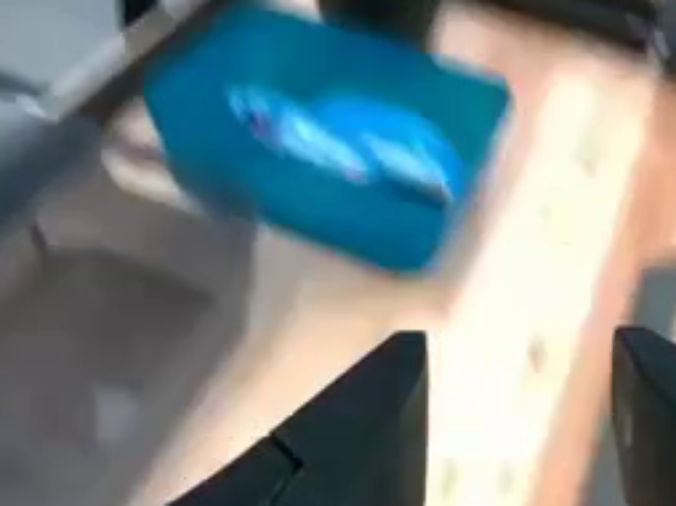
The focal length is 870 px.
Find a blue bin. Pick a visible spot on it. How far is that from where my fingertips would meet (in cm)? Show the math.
Where the fingertips would meet: at (527, 372), depth ≈ 11.0 cm
Blue bin: at (272, 67), depth ≈ 55.6 cm
Forward = object depth − fingertip depth = 55.6 − 11.0 = 44.6 cm
Right of the fingertips ≈ -12.3 cm
Down from the fingertips ≈ -11.8 cm
Distance = √(forward² + right² + down²) = √(44.6² + (-12.3)² + (-11.8)²) = 47.7 cm
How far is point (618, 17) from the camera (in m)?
0.70
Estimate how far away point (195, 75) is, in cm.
50.3
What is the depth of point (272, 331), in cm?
44.9
